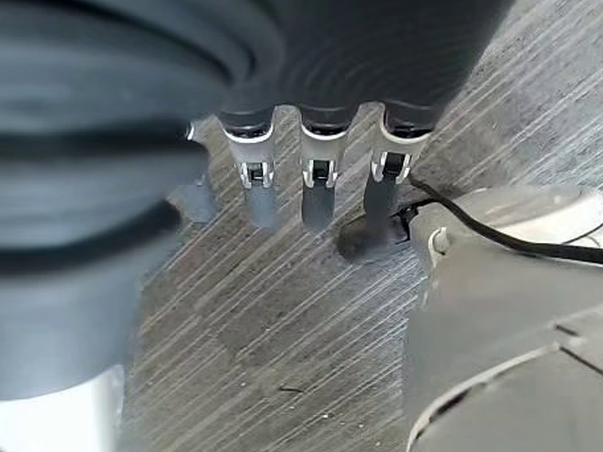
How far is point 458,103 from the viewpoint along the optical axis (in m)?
0.543

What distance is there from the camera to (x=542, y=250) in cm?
22.5

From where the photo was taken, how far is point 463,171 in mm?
549

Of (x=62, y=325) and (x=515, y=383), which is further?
(x=515, y=383)

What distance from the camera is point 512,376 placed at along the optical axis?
0.137 metres

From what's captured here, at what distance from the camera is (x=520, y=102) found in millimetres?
529

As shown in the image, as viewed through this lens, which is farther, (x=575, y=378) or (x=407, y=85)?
(x=575, y=378)

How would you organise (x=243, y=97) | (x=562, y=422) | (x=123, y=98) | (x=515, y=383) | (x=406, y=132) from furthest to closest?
(x=406, y=132) > (x=515, y=383) > (x=562, y=422) > (x=243, y=97) > (x=123, y=98)

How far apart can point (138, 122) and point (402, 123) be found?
0.096 m

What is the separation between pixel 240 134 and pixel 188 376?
0.609 metres

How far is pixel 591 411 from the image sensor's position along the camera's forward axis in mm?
108

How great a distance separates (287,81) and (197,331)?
0.616 m

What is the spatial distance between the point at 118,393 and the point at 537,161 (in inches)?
22.23

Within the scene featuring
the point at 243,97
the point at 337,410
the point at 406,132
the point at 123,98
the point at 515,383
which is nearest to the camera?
the point at 123,98

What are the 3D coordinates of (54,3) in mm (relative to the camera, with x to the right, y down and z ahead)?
(-23, -20, 40)

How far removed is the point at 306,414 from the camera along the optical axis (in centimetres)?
62.6

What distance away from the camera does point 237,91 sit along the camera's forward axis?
0.083 metres

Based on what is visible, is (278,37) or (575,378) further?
(575,378)

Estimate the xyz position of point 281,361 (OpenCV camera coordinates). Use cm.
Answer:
(-3.2, 21.0, 62.4)

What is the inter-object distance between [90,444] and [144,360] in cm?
66.8

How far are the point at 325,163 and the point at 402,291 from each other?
41.4cm

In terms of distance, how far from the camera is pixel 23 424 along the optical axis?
5.8 cm

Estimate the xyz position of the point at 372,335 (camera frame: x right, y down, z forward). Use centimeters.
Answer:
(10.2, 15.8, 59.1)
